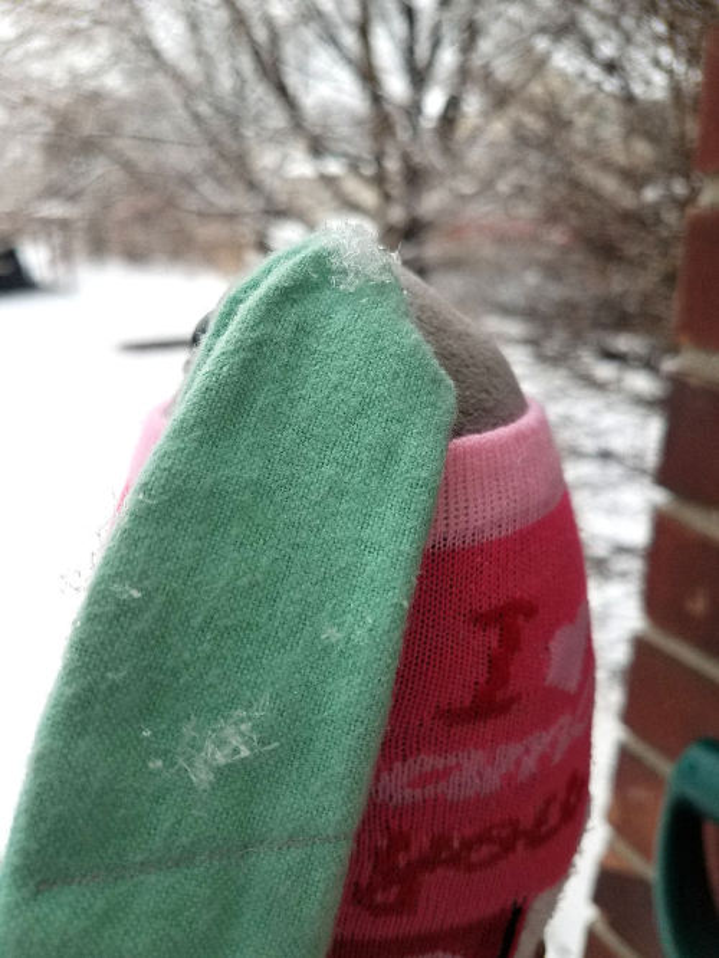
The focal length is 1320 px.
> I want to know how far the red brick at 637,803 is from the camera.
27 inches.
